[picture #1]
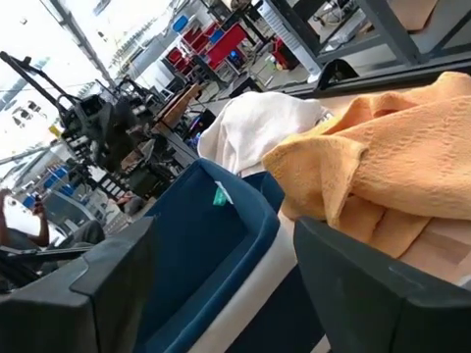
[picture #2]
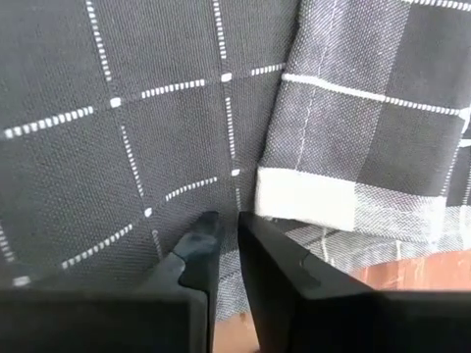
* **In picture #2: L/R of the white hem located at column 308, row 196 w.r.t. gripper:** right
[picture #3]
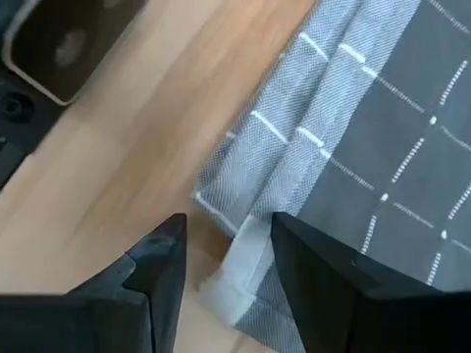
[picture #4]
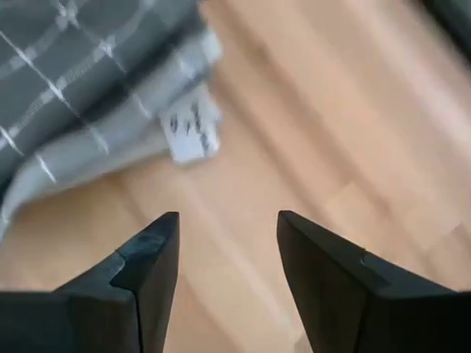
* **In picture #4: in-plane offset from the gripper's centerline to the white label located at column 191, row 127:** 1.7 centimetres left and 0.0 centimetres up
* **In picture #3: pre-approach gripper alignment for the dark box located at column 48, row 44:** 4.2 centimetres left and 5.8 centimetres up
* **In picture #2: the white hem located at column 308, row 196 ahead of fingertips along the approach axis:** 1.1 centimetres
